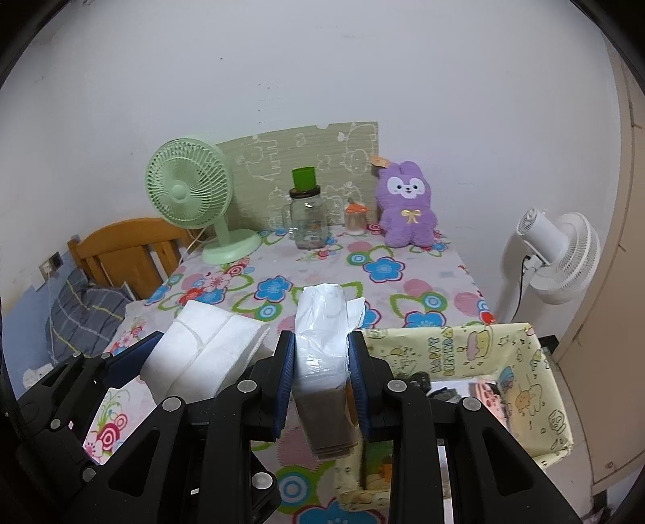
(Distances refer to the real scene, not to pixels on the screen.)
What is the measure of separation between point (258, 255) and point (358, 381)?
549mm

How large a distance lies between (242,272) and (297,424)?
0.37 meters

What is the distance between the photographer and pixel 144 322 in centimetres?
42.2

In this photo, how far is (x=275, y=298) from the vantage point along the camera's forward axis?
1.471 ft

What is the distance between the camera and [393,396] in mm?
71

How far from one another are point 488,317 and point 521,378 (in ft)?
0.56

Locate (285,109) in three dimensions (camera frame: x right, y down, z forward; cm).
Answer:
(-9.0, -42.6, 52.7)

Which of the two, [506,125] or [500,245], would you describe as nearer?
[506,125]

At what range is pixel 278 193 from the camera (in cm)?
66.3

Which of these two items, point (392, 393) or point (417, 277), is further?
point (417, 277)

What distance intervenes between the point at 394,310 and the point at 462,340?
17.4 centimetres

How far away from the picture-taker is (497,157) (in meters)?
0.51

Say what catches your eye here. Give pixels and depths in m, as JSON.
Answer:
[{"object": "tissue pack", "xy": [323, 347], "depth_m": 0.114}, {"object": "yellow bin", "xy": [524, 363], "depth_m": 0.180}]

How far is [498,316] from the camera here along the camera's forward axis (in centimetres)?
79.6

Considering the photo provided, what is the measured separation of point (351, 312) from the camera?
130 mm

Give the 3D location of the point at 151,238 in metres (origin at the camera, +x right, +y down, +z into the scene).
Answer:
(-0.609, -0.136, 0.740)

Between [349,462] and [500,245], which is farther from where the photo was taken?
[500,245]

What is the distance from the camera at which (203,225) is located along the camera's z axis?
523mm
